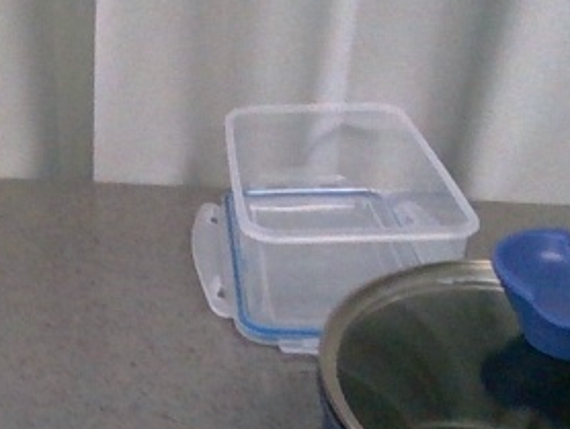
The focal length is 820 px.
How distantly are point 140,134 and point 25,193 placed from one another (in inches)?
4.02

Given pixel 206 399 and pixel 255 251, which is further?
pixel 255 251

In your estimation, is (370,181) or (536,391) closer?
(536,391)

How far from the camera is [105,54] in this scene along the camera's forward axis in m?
0.607

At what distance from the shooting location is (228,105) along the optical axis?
0.651 meters

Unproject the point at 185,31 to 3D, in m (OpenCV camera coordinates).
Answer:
(-0.074, -0.131, 0.609)

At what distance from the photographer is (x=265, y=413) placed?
0.412 meters

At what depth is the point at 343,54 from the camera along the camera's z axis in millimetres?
622

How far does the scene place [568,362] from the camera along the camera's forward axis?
28.7 centimetres

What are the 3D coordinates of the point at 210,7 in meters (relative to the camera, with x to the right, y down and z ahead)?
(-0.056, -0.148, 0.612)

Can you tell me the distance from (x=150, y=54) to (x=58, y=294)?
204mm

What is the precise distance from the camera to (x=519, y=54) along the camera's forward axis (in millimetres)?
632

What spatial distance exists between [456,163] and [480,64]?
78mm

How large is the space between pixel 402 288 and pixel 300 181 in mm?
313

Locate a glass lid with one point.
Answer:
[562,401]

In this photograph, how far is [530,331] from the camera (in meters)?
0.285

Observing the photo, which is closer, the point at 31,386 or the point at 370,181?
the point at 31,386

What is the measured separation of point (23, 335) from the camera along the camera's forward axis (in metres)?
0.458
